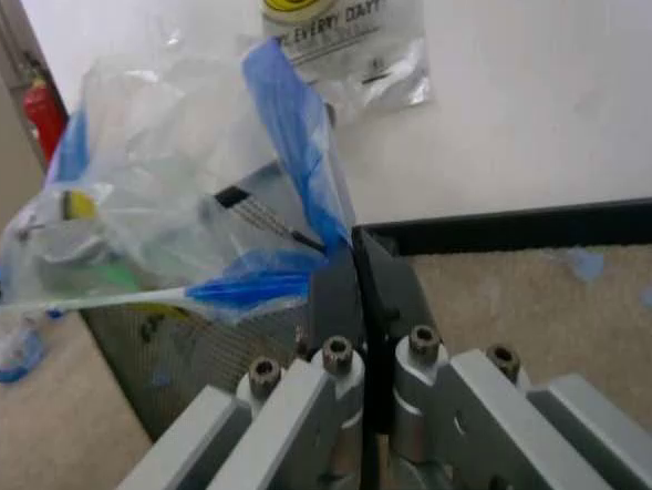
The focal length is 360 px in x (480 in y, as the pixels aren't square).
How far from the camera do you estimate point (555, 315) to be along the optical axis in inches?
17.45

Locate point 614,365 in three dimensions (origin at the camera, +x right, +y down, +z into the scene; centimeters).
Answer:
(29.8, 9.3, 37.1)

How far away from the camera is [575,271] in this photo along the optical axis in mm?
485

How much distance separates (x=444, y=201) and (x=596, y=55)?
0.232 metres

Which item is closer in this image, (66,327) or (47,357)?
(47,357)

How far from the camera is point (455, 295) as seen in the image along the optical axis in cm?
52.8

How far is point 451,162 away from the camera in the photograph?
1.839 ft

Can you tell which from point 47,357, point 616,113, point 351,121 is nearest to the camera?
point 616,113

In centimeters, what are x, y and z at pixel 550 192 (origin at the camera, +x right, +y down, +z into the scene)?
(32.1, -5.6, 51.6)

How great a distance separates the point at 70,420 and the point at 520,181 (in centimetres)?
77.9

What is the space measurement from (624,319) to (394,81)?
36.8 centimetres

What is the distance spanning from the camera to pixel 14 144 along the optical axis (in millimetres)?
1984

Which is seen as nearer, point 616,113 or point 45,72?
point 616,113

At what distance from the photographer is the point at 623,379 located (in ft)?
1.170

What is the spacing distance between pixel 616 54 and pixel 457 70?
0.585 ft

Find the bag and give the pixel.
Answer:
(154, 205)

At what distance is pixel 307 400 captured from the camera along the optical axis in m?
0.071

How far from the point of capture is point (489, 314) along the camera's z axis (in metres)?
0.479
